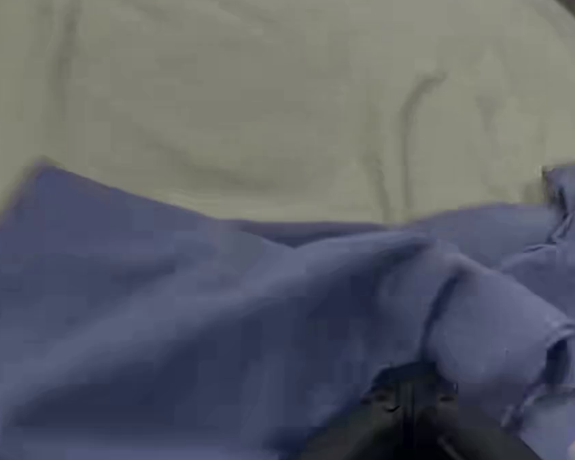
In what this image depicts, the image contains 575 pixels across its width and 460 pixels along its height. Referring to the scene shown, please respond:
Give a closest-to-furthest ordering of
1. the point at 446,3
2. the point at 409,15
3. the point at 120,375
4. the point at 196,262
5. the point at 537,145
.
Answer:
the point at 120,375 < the point at 196,262 < the point at 537,145 < the point at 409,15 < the point at 446,3

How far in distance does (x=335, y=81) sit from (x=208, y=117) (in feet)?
0.29

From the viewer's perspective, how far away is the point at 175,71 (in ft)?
0.66

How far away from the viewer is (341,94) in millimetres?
223

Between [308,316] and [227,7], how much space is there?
0.761ft

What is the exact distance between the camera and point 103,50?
0.20 metres

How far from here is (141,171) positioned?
161 millimetres

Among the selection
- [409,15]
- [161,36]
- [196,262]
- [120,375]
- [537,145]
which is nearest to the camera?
[120,375]

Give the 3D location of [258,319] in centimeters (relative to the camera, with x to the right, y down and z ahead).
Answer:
(-1.0, 2.7, 11.8)

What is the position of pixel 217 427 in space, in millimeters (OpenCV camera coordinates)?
(-24, 58, 108)

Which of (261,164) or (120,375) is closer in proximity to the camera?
(120,375)

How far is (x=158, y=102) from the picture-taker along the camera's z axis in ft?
0.60

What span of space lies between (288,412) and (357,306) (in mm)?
40

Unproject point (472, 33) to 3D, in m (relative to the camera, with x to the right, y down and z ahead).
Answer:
(0.194, -0.224, 0.359)

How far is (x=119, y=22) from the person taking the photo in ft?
0.70

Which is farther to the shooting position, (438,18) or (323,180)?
(438,18)

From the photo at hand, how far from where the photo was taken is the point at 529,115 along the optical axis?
28.4cm

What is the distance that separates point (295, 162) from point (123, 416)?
130 mm

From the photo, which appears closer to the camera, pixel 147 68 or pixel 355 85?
pixel 147 68

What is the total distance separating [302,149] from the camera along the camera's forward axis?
19.0cm

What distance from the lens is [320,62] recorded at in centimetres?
23.8

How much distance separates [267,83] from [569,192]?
17.4 cm

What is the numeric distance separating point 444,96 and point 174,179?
0.20m
